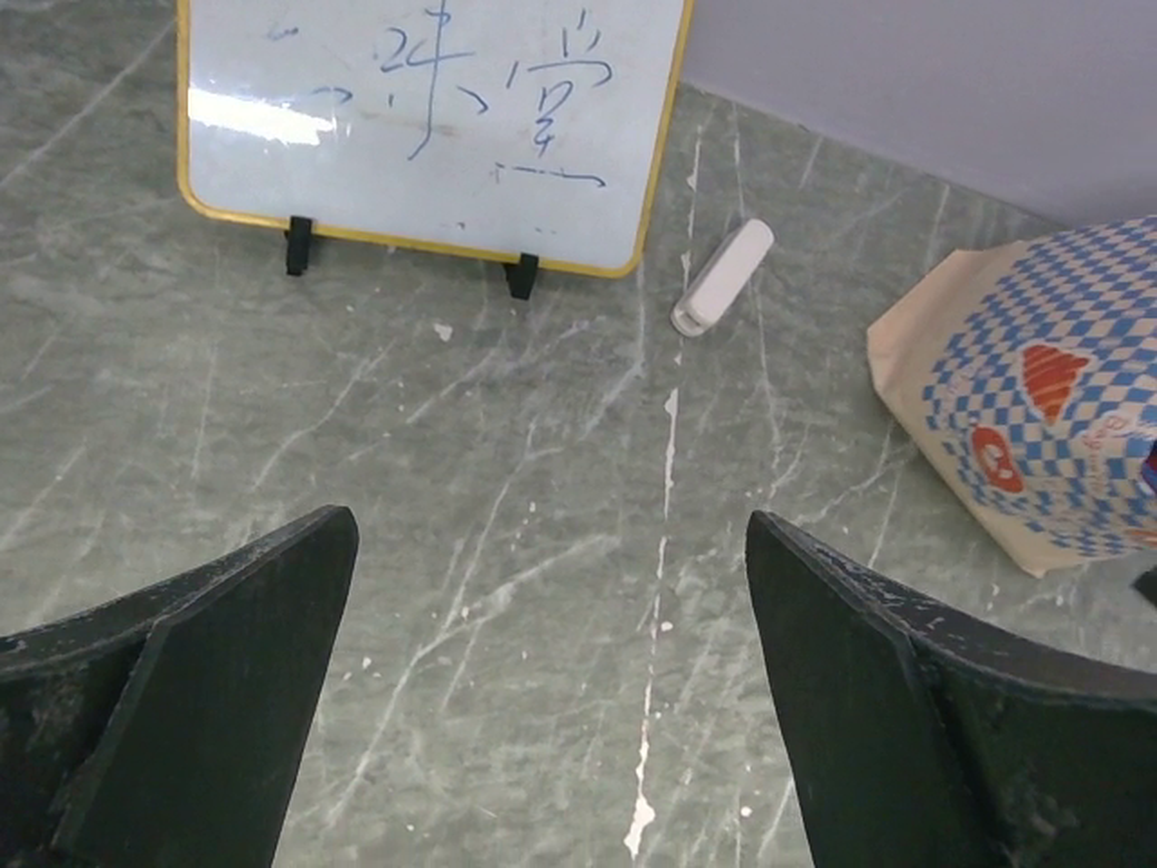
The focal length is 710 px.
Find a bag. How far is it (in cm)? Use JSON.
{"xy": [1015, 362], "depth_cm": 50.5}
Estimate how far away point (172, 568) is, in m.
0.408
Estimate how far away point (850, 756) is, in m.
0.097
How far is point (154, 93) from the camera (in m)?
0.453
